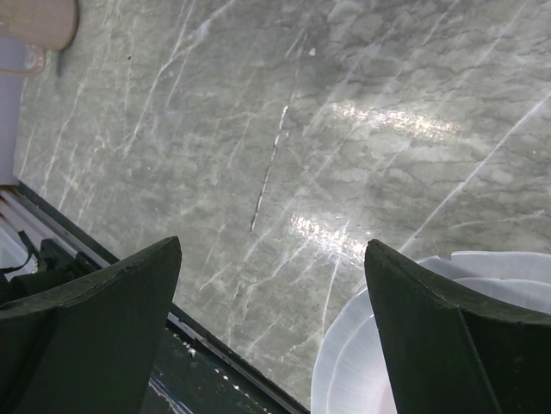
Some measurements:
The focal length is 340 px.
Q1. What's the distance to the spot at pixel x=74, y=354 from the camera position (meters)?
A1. 0.076 m from the camera.

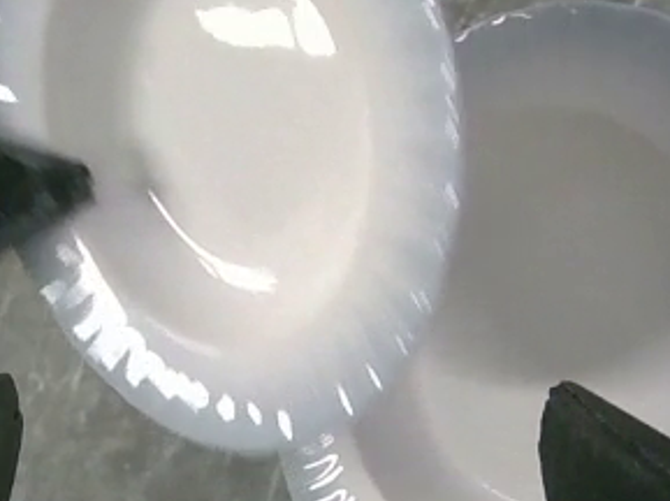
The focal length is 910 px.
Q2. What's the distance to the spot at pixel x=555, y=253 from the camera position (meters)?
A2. 0.320 m from the camera.

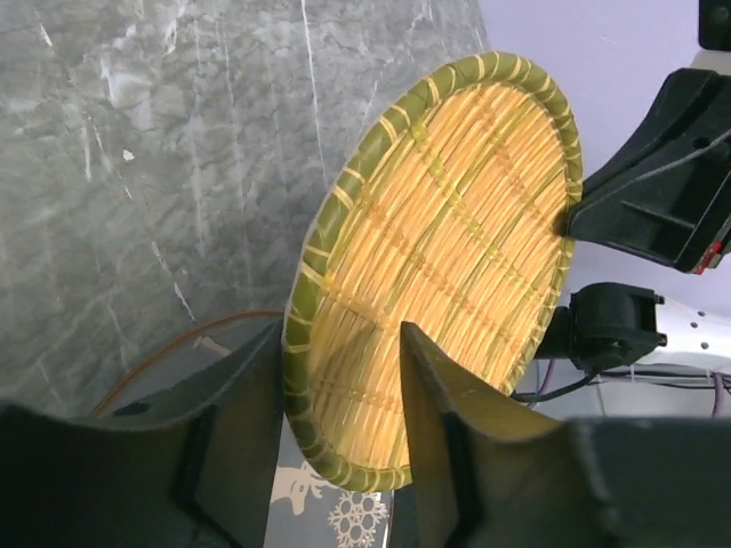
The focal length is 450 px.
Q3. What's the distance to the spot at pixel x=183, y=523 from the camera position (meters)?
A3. 0.064 m from the camera.

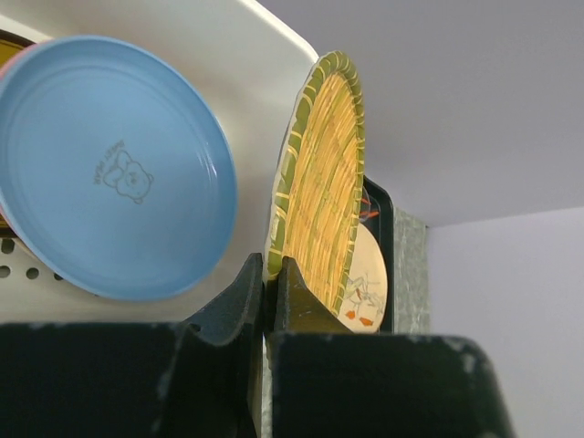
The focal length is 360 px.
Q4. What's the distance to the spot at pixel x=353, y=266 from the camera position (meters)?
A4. 0.624 m from the camera.

